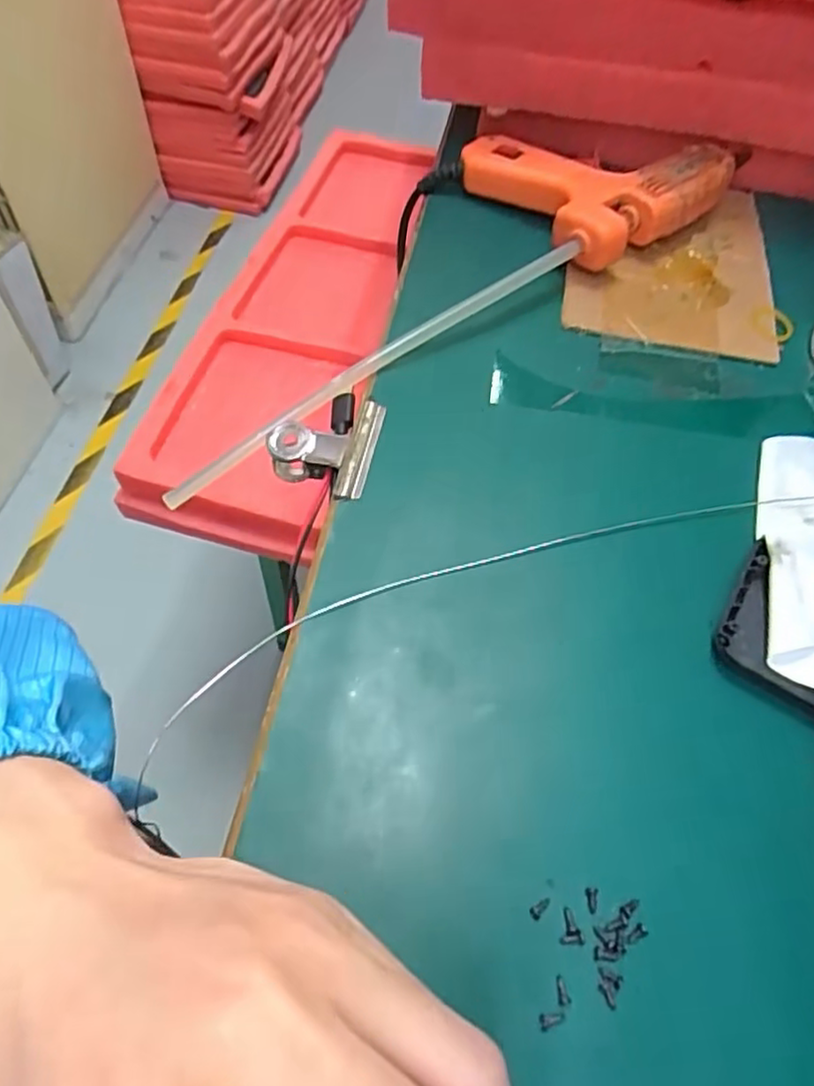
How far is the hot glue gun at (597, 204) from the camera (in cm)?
37.3
